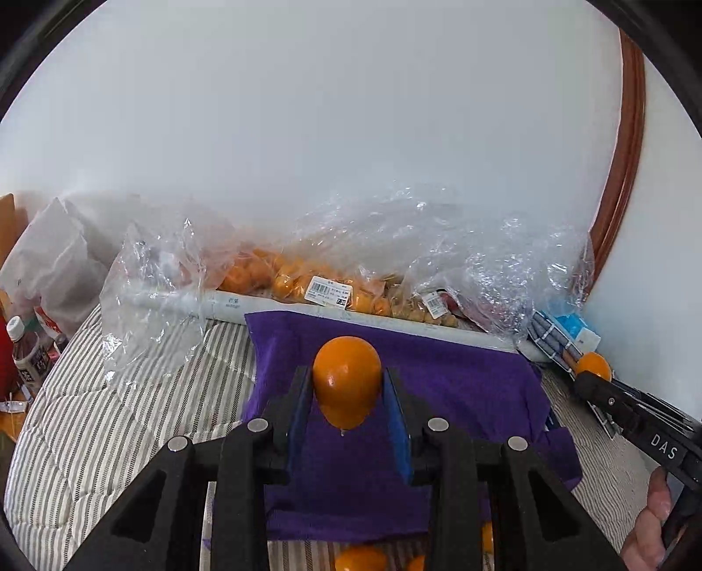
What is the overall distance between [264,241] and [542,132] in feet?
1.81

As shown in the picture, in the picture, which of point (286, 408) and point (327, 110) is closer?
point (286, 408)

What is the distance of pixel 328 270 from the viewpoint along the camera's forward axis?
381 millimetres

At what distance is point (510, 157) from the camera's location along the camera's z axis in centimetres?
36.5

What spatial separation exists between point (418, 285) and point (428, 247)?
67mm

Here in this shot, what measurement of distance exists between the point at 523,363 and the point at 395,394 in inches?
12.73

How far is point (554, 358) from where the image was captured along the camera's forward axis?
348 mm

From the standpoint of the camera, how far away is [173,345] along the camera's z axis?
0.806 feet

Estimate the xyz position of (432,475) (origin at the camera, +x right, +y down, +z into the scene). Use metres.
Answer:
(0.024, 0.049, 0.063)

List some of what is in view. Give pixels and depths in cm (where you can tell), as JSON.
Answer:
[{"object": "white roll", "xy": [281, 304], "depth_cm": 29.8}, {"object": "white bag", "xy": [53, 263]}, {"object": "purple towel", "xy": [461, 377], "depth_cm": 30.2}, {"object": "bottle", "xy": [26, 355]}]

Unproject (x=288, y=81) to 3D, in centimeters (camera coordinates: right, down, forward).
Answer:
(-8.2, -31.2, 27.7)

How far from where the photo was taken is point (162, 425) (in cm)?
17.2

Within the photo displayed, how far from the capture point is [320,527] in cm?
12.0

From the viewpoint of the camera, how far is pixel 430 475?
0.206 ft

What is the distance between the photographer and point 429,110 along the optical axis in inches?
12.56

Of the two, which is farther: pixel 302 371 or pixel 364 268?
pixel 364 268

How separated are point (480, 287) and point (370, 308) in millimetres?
187

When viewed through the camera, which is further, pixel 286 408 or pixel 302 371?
pixel 302 371
